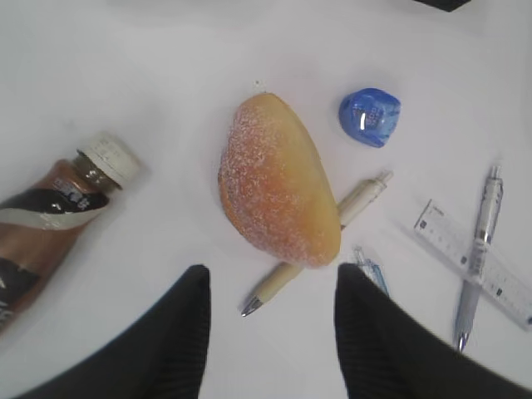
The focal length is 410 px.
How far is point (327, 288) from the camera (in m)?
0.29
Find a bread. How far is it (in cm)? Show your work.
Pixel: (279, 179)
Opposite edges: (242, 103), (301, 264)
Apparent size = √((301 - 242)² + (264 - 103)²) = 171 px
Physical size ≈ 10.0 cm
Depth = focal length × physical size / apparent size = 410 × 10.0 / 171 = 24.0 cm
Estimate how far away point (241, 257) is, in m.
0.28
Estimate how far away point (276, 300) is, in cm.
28.7
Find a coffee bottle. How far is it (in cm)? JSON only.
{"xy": [50, 215], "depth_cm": 20.9}
